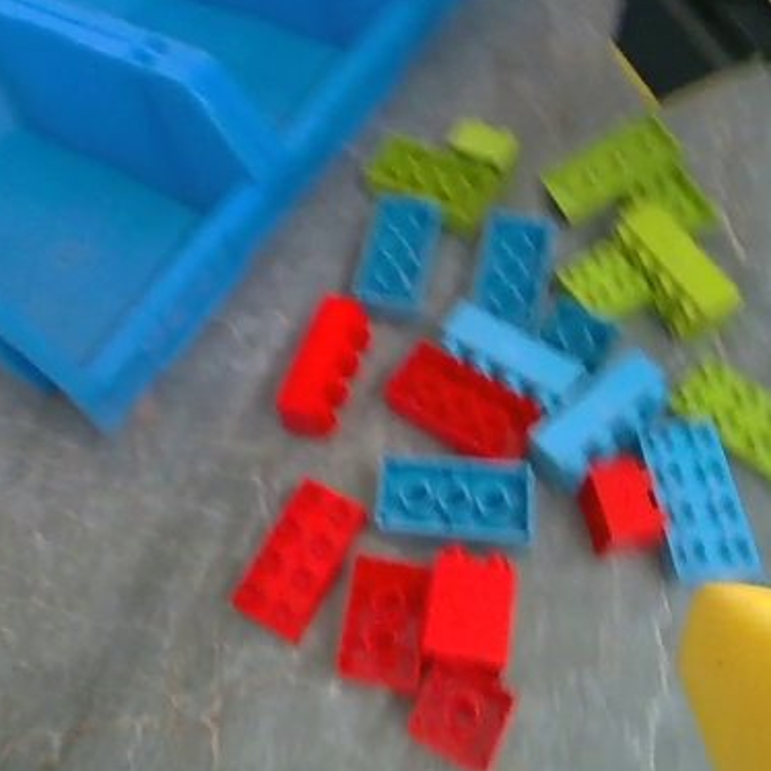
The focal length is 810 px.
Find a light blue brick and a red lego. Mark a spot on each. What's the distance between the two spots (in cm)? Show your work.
Light blue brick: at (456, 499), depth ≈ 34.8 cm
Red lego: at (283, 588), depth ≈ 34.0 cm
Difference across the image ≈ 8.3 cm
Depth difference = 34.8 - 34.0 = 0.8 cm
Distance = sqrt(difference across the image^2 + depth difference^2) = sqrt(8.3^2 + 0.8^2) = 8.3 cm
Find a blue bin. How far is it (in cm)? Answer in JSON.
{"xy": [62, 145], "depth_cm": 52.9}
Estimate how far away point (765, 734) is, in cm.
7.9
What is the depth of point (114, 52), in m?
0.40
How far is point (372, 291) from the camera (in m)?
0.41
